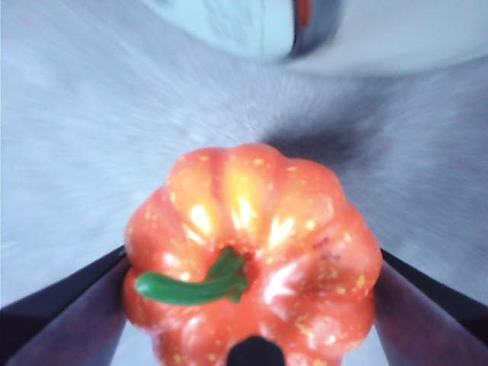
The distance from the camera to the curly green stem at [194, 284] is 3.0 in.
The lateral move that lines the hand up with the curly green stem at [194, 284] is 0.5 in to the left.
